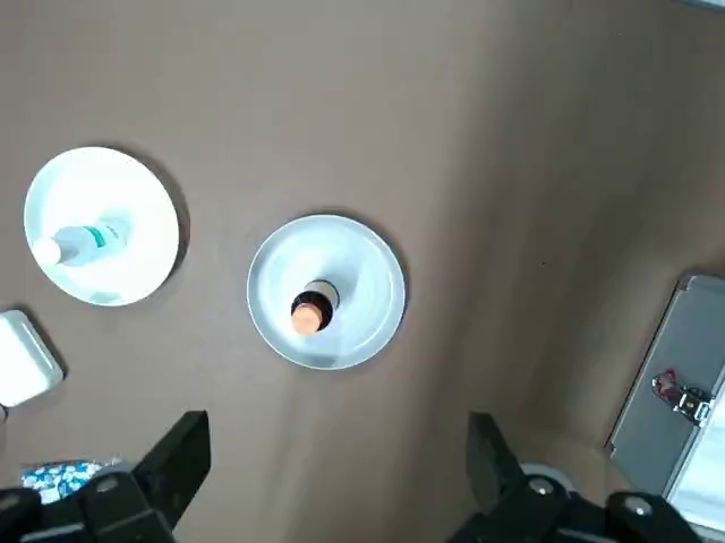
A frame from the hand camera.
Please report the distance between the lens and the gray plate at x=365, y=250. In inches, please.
The depth of the gray plate at x=365, y=250 is 20.1 inches.
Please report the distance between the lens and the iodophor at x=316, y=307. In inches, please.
The depth of the iodophor at x=316, y=307 is 17.2 inches.
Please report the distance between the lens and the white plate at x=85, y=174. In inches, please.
The depth of the white plate at x=85, y=174 is 19.8 inches.
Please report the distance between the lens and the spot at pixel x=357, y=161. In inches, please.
The depth of the spot at pixel x=357, y=161 is 19.6 inches.
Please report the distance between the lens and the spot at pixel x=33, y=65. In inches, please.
The depth of the spot at pixel x=33, y=65 is 19.3 inches.
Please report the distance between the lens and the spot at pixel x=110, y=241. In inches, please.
The depth of the spot at pixel x=110, y=241 is 19.5 inches.
